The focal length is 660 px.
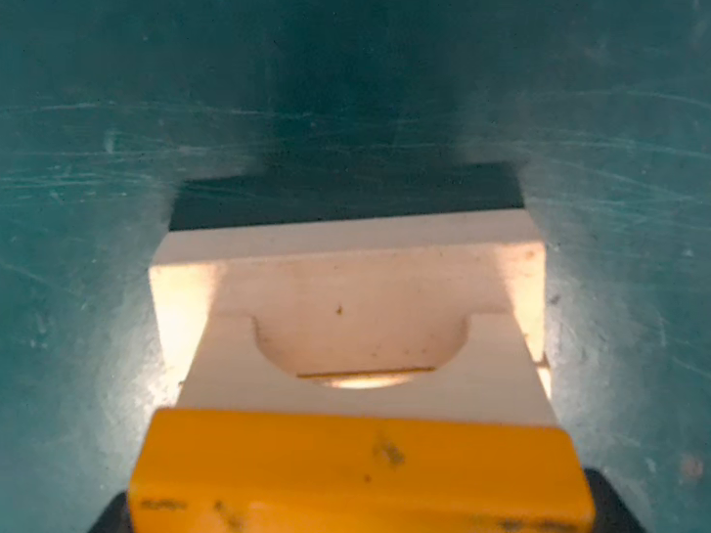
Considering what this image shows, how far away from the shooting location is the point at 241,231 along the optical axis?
0.134 m

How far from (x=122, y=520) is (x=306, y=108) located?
7.2cm

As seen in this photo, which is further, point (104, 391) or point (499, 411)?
point (104, 391)

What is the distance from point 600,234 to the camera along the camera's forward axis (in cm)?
13.8

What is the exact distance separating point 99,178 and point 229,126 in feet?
0.097

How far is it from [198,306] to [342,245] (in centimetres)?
3.0

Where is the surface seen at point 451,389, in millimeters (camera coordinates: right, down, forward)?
(14, 16, 102)

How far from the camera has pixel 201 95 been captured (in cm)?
12.5

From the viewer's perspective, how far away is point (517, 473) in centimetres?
8.6

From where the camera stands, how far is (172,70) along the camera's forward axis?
0.123 metres

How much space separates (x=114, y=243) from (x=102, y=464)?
5.5cm

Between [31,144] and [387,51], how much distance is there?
7.4 centimetres

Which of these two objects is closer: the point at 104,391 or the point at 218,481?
the point at 218,481

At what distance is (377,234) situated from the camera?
13.0 centimetres

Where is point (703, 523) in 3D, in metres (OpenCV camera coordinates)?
(0.082, 0.055, 0.171)

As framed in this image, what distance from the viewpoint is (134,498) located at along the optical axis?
8.3 centimetres

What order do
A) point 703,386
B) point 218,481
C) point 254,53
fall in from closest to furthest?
point 218,481 < point 254,53 < point 703,386

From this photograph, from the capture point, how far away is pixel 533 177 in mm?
132

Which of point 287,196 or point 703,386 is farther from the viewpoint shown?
point 703,386

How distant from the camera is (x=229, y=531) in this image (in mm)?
81

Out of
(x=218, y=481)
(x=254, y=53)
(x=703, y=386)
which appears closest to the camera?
(x=218, y=481)

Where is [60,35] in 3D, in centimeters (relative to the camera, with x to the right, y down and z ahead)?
(-5.7, -4.2, 12.0)
